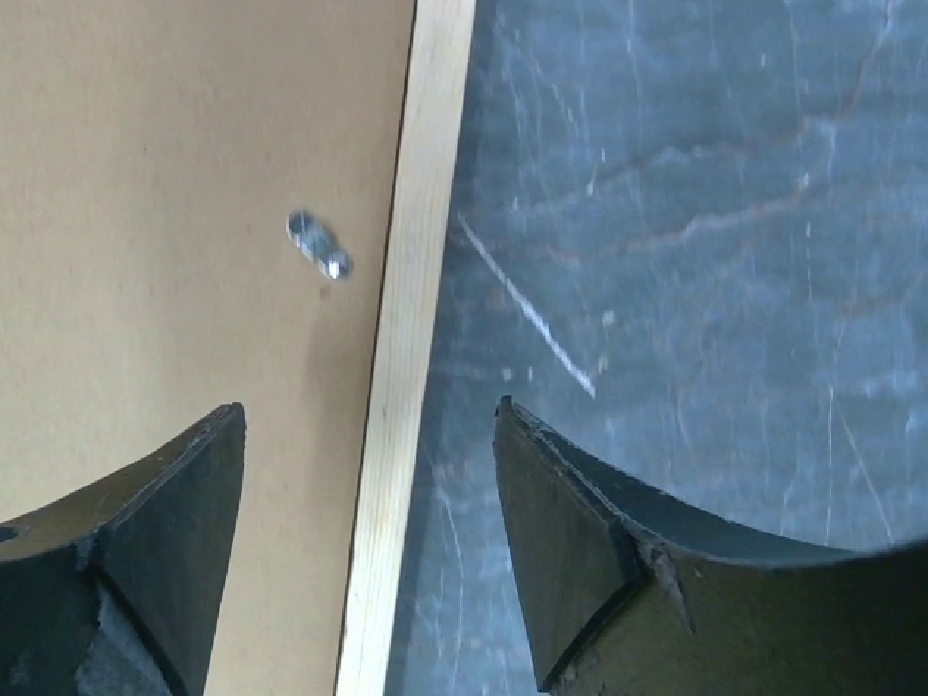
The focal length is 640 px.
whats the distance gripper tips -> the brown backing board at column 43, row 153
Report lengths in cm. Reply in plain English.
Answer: About 12.5 cm straight-line.
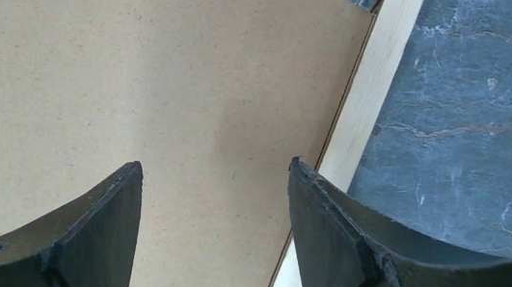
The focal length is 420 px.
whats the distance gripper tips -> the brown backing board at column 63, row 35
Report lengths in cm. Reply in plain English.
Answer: About 11.1 cm straight-line.
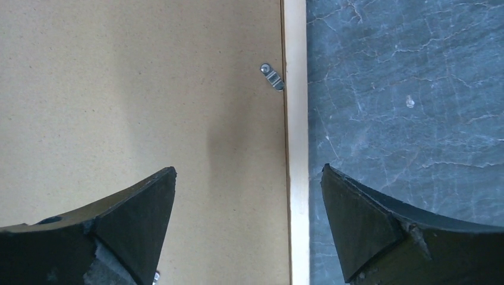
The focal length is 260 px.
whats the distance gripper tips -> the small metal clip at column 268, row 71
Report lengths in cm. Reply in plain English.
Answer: About 8.5 cm straight-line.
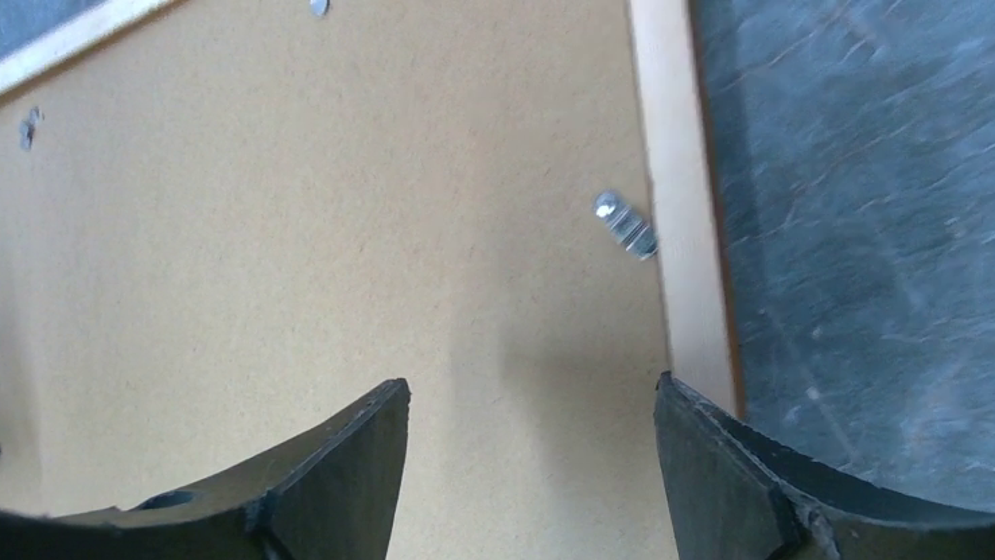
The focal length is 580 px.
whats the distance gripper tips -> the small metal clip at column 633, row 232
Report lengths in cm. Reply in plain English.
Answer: About 5.9 cm straight-line.
